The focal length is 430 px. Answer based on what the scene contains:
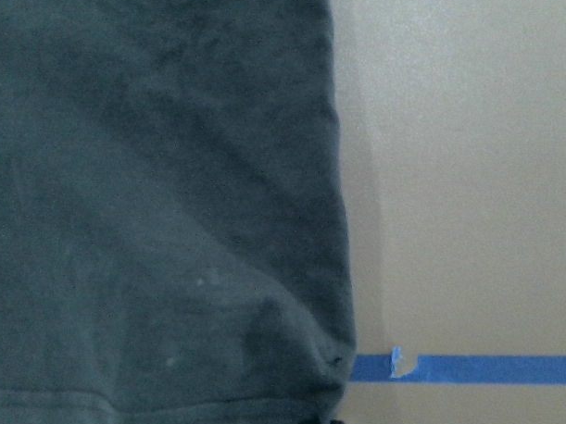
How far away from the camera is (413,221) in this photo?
0.17 metres

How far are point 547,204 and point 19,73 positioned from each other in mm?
230

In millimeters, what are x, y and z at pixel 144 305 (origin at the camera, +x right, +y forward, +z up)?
(-51, 158, -35)

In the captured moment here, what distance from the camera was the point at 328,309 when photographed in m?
0.15

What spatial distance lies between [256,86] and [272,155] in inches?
1.28

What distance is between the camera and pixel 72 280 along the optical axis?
169 mm

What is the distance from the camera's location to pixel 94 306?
165mm

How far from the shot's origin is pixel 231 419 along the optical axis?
15.0cm

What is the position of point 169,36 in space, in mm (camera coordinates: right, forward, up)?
(-51, 193, 79)

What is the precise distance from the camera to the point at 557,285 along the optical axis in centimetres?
15.6

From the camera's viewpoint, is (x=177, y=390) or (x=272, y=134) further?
(x=272, y=134)

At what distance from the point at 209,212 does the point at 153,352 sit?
56 millimetres

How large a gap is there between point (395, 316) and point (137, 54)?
0.512 feet

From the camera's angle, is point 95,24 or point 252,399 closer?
point 252,399

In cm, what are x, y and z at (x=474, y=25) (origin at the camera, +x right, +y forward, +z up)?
(8.2, 18.2, 7.9)

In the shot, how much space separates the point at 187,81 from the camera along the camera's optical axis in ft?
0.61

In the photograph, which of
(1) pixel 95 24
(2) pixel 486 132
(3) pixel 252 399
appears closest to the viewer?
(3) pixel 252 399

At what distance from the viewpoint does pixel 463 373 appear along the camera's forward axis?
6.03 inches

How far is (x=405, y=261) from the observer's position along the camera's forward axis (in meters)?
0.16

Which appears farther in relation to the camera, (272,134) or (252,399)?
(272,134)

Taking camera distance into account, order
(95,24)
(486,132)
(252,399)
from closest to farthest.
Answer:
(252,399)
(486,132)
(95,24)

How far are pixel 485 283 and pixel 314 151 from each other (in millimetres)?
82
